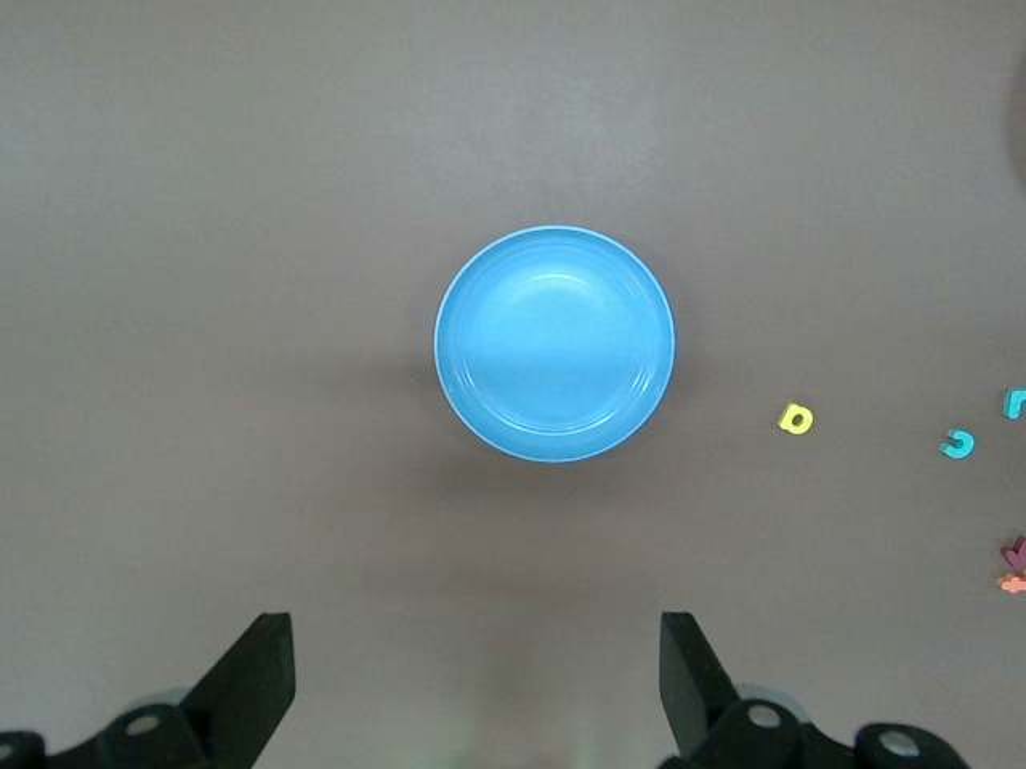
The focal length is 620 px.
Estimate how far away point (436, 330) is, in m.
0.507
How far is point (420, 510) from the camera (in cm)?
57.2
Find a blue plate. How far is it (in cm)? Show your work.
Position in the image: (553, 343)
Endpoints: (433, 344), (675, 344)
Size in pixels = 675 - 433 = 242 px
True size ≈ 19.8 cm
Depth = focal length · true size / size in pixels = 620 · 19.8 / 242 = 50.7 cm
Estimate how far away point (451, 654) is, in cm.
60.7
